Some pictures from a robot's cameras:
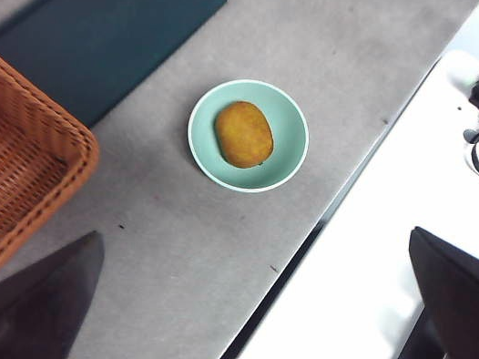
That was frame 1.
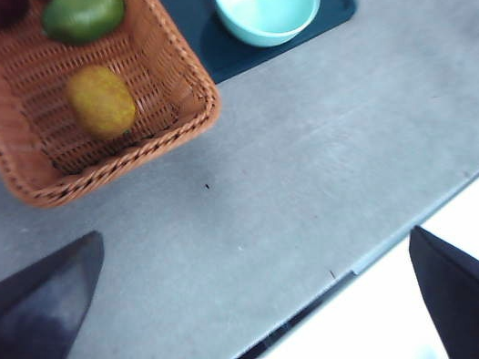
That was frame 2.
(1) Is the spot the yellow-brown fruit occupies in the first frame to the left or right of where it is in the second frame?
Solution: right
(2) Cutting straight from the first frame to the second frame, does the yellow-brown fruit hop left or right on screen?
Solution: left
